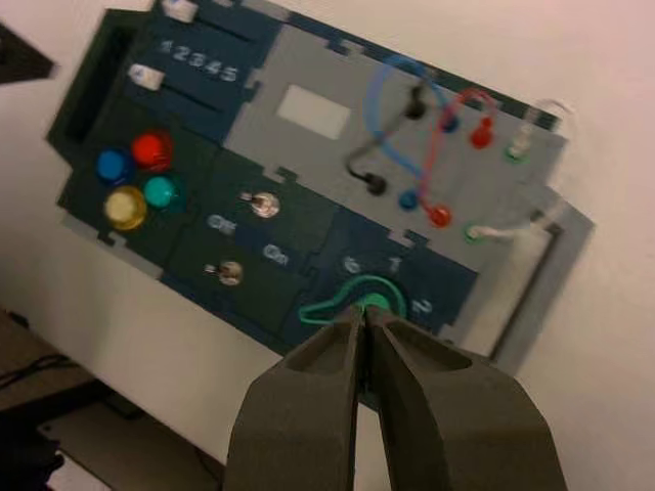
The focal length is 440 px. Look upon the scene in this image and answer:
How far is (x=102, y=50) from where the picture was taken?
34.3 centimetres

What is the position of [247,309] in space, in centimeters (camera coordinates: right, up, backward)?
(-5.5, -4.5, -30.5)

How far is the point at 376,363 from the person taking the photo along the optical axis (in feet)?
0.402

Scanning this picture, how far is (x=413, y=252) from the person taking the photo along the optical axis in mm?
278

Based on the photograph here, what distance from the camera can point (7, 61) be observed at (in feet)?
0.887

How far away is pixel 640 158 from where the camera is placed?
1.062 ft

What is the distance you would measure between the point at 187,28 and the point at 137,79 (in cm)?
5.5

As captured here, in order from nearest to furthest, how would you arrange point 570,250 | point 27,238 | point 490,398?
point 490,398 < point 570,250 < point 27,238

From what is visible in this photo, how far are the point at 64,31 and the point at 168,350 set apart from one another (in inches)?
13.61

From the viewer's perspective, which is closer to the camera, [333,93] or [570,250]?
[570,250]

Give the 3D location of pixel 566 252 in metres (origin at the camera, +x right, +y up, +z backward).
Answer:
(0.144, -0.004, -0.257)

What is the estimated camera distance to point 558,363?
329 mm

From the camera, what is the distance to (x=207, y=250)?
0.315 m

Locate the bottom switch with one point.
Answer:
[227, 271]

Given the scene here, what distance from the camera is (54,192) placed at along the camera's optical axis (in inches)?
17.69

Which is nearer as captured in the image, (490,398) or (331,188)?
(490,398)

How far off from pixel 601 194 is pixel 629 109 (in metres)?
0.070

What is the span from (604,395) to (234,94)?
354 millimetres

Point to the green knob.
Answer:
[362, 302]
